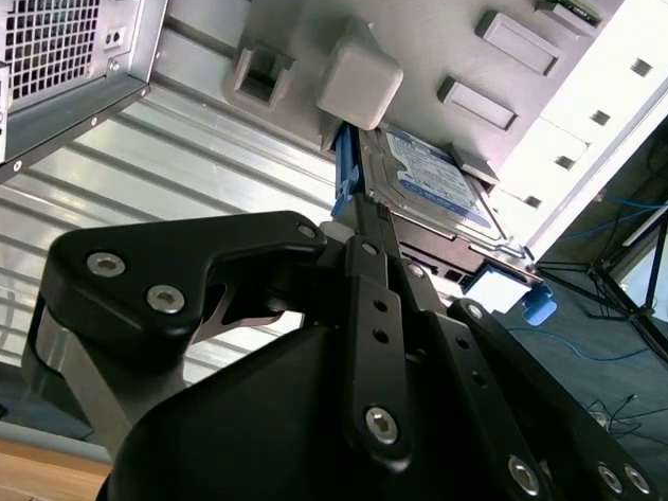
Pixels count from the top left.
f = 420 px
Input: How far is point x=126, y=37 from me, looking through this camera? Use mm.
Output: about 264 mm
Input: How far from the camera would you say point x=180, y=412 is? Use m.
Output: about 0.060 m
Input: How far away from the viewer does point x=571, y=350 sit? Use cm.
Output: about 157.3 cm
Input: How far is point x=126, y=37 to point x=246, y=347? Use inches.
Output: about 12.1 in
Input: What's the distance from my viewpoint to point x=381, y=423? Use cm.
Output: about 6.6 cm
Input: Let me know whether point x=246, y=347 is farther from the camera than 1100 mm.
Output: nope
